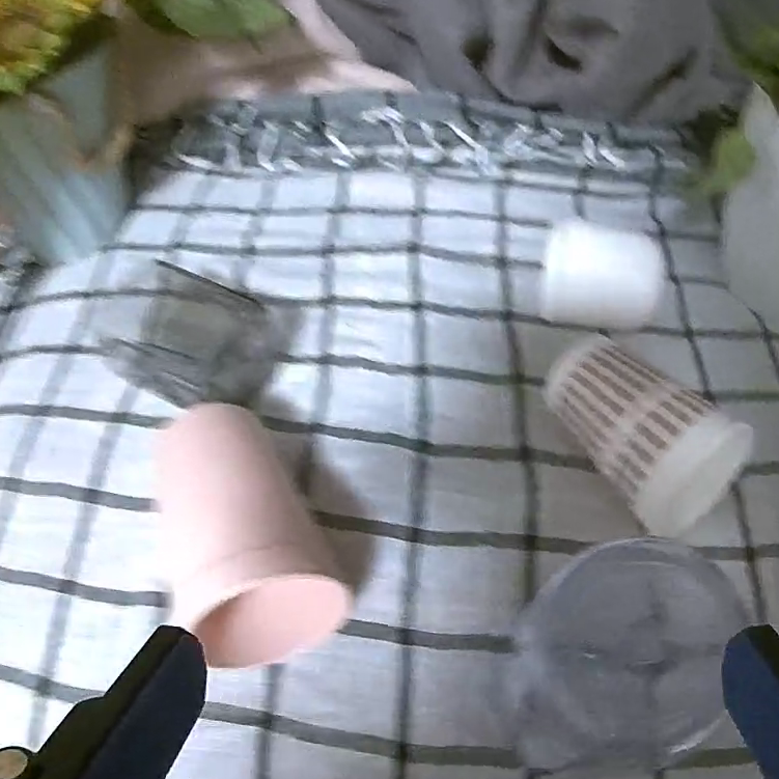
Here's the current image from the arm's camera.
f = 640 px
To bring the pink cup at pixel (x=254, y=578) to the white cup at pixel (x=606, y=278), is the motion to the right or to the left in the image?
right
Is the houndstooth paper cup at pixel (x=669, y=451) less wide than 2.4 centimetres? (yes/no)
no
To put the pink cup at pixel (x=254, y=578) at the houndstooth paper cup at pixel (x=669, y=451), which way in the frame must it move? Answer with up or down.
up
